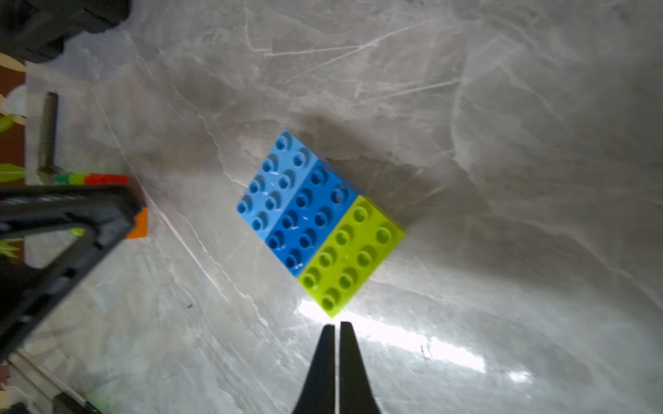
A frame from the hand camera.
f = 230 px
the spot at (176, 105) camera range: 10 in
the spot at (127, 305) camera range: 11 in
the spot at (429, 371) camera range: 6 in
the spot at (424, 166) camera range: 6 in
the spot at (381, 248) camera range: 5 in
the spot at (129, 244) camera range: 11 in
